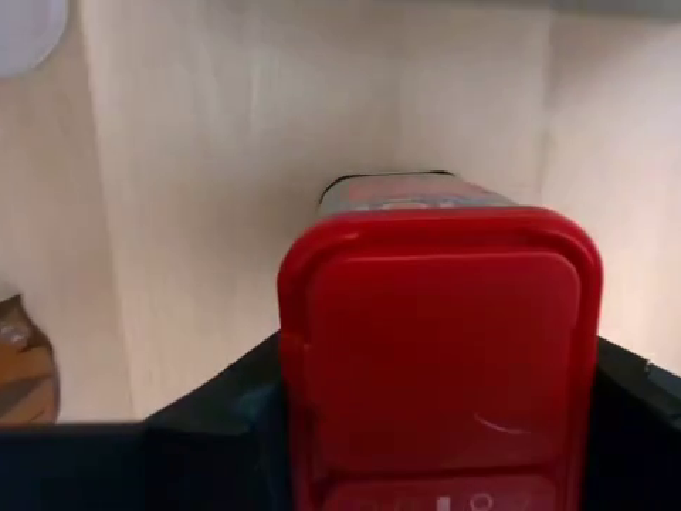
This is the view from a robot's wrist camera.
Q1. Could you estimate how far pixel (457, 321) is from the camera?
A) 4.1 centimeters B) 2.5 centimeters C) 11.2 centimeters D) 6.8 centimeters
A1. D

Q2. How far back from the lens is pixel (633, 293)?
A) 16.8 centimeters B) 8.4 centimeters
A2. A

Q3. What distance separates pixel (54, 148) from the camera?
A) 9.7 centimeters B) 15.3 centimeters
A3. B

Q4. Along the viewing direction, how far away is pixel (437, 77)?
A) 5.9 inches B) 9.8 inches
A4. A

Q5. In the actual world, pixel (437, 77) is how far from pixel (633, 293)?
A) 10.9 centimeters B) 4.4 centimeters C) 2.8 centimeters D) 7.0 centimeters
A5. A

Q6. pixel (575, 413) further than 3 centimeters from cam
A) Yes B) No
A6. A

